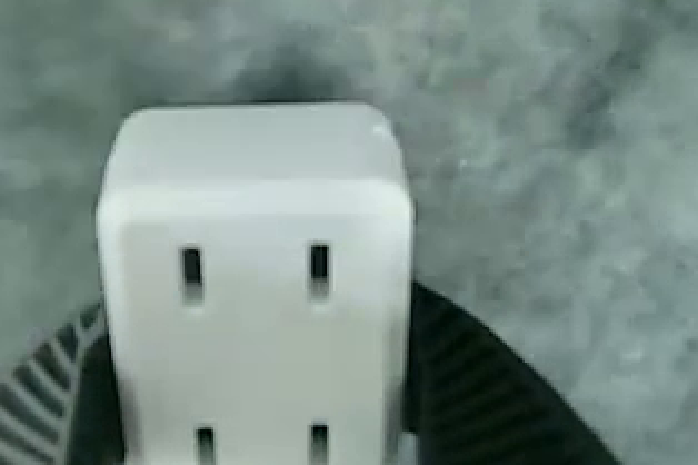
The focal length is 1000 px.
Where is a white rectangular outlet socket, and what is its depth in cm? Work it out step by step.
Location: (254, 221)
Endpoints: (110, 333), (405, 333)
Span in the image = 405 - 110 = 295 px
Actual span ~ 3.1 cm
Depth = focal length * actual span / span in the image = 1000 * 3.1 / 295 = 10.5 cm
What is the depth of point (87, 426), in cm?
10.1
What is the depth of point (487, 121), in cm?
12.5
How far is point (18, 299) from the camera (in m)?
0.136
